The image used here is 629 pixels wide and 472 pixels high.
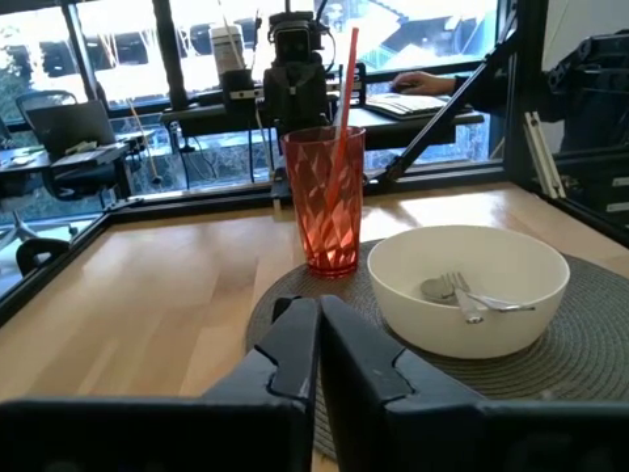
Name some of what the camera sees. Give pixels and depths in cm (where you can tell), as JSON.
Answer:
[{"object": "metal fork", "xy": [468, 304]}, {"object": "red tumbler", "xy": [324, 197], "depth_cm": 44.5}]

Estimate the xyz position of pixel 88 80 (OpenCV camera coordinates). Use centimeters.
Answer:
(-162.5, -111.7, 291.2)

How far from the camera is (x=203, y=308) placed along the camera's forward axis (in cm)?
44.3

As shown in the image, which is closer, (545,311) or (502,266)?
(545,311)

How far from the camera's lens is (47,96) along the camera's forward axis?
2.852 meters

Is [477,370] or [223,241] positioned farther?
[223,241]

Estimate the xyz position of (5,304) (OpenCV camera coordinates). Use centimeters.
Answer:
(-36.1, 8.1, 46.3)

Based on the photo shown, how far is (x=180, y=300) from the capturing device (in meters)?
0.466

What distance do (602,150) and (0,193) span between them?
2.866 metres

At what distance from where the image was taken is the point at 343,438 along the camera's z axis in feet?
0.258

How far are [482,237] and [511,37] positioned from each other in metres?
0.406

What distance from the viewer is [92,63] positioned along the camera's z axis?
2.898 meters

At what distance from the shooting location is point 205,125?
104.1cm

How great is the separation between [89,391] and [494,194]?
0.623 metres

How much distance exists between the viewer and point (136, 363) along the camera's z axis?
14.45 inches

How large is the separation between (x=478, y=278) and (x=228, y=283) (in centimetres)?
26.9

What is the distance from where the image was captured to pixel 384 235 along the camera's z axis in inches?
23.10

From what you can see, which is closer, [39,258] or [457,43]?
[39,258]
